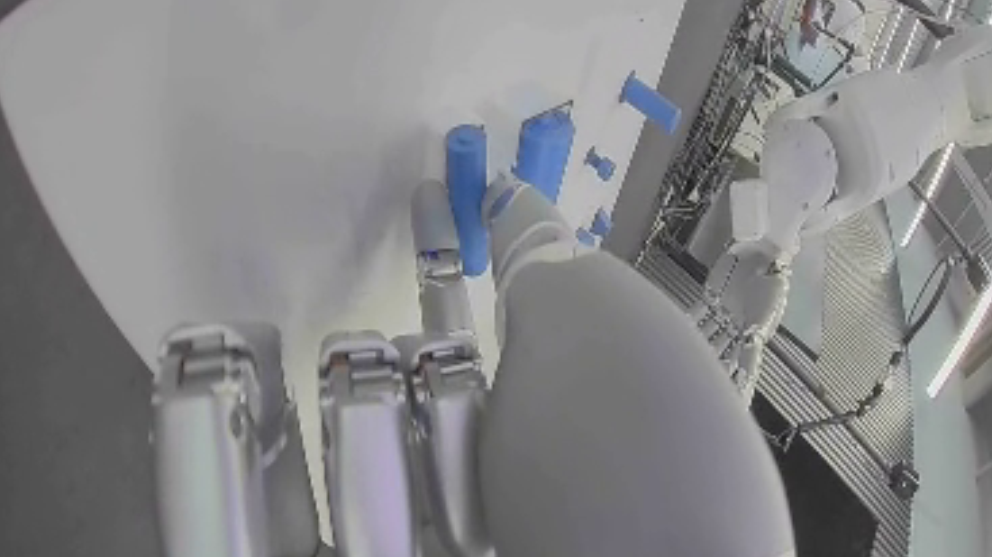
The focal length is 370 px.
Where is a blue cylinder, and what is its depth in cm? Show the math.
Location: (547, 141)
Edges: (520, 147), (568, 157)
Span in pixels = sqrt((568 - 520)**2 + (157 - 147)**2) = 49 px
Physical span ~ 2.1 cm
Distance = focal length * physical span / span in pixels = 370 * 2.1 / 49 = 15.9 cm
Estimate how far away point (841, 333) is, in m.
1.42
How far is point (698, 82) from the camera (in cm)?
49.3
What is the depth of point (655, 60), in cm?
27.4
